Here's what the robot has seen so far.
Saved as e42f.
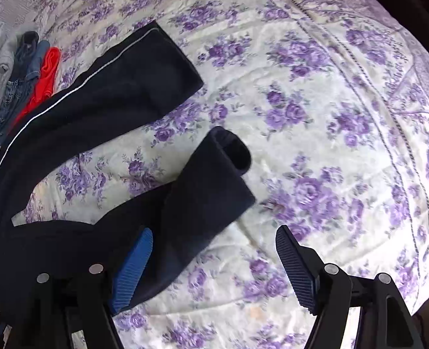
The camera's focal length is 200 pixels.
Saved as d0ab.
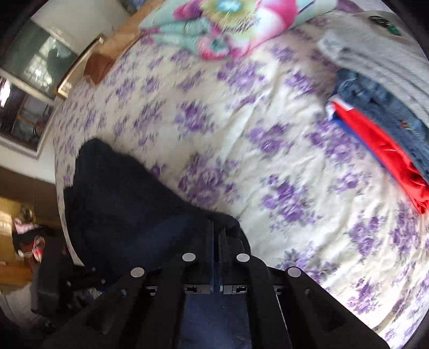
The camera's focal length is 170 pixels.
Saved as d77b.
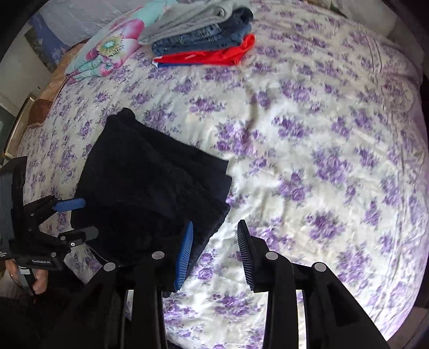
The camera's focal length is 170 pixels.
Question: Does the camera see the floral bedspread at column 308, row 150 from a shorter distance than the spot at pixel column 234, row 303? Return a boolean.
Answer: false

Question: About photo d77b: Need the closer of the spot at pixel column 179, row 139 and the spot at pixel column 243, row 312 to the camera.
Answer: the spot at pixel column 243, row 312

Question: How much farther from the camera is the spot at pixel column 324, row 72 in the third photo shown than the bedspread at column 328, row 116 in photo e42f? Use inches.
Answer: 2.9 inches

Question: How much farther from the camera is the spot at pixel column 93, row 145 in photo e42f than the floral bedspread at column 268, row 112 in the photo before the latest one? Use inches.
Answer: 1.4 inches

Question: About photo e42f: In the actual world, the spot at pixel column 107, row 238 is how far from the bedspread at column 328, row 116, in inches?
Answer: 10.0 inches

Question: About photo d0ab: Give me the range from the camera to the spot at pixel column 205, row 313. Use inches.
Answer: 5.4 inches

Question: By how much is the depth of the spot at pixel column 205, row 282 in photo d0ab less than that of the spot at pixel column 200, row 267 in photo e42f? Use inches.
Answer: 4.1 inches

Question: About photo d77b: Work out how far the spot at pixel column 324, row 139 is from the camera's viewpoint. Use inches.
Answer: 8.0 inches

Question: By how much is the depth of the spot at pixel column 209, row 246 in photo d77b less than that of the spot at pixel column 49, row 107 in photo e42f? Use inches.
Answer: 1.6 inches

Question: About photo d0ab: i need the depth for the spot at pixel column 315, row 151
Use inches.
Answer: 5.9 inches

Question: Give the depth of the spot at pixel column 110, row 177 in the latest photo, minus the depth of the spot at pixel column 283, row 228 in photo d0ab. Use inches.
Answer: 3.0 inches

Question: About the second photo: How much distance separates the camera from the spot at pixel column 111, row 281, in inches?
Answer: 7.3 inches

